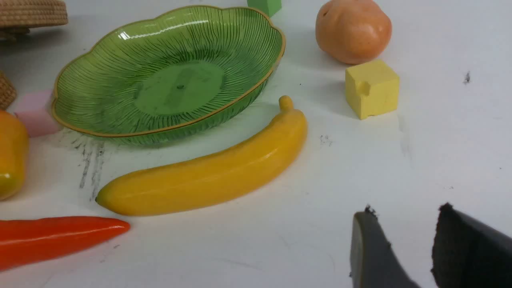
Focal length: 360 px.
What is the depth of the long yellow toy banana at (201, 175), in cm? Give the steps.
Actual span ≈ 16.3 cm
Opposite edges: (123, 215), (307, 124)
Apparent span = √((307 - 123)² + (215 - 124)²) = 205 px
Depth = focal length · actual span / apparent span = 360 · 16.3 / 205 = 28.6 cm
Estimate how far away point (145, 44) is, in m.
0.46
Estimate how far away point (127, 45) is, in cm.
45.4
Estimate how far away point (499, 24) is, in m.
0.40
